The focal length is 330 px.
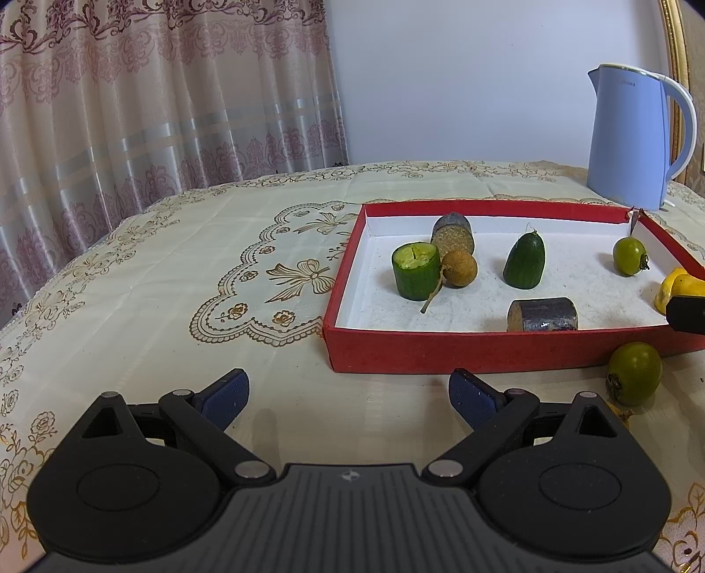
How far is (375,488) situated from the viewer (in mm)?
55

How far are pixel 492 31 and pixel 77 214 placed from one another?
133.7 centimetres

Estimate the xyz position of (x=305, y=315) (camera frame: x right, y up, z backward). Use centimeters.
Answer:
(-3.2, -1.6, -23.2)

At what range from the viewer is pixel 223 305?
0.257 meters

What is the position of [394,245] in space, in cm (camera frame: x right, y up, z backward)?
(4.1, 4.4, -30.2)

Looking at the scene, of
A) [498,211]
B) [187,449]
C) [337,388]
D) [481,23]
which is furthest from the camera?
[481,23]

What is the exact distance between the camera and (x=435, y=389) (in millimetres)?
164

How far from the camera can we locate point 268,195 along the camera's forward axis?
0.514 metres

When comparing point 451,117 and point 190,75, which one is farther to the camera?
point 451,117

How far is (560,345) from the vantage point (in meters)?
0.144

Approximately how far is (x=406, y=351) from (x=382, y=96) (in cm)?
122.5

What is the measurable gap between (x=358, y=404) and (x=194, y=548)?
13.2 cm

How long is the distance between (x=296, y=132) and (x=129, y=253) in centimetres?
92.5

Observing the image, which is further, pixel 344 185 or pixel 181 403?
pixel 344 185

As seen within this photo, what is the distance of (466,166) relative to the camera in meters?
0.553

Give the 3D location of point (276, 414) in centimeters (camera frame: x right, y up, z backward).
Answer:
(-3.9, -6.4, -16.2)

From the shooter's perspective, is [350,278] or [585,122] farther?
[585,122]

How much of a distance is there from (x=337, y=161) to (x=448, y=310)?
1252 millimetres

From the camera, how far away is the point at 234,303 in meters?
0.258

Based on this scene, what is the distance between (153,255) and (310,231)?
0.214m

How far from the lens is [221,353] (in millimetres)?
208

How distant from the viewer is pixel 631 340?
13.2 cm

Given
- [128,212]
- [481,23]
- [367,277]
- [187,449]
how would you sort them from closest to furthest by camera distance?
[187,449] < [367,277] < [128,212] < [481,23]
